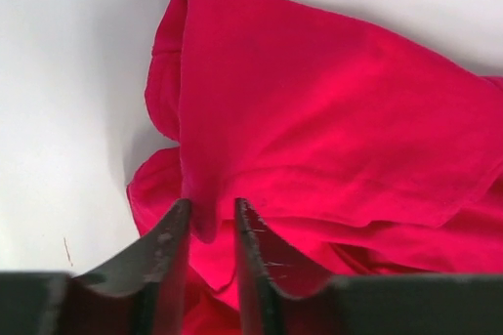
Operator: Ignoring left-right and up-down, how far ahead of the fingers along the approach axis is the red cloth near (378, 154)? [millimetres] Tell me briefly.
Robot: Around 37 millimeters forward.
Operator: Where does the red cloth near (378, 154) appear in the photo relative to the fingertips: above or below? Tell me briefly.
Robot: The red cloth near (378, 154) appears above the fingertips in the photo.
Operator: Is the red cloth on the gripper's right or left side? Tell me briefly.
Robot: Right.
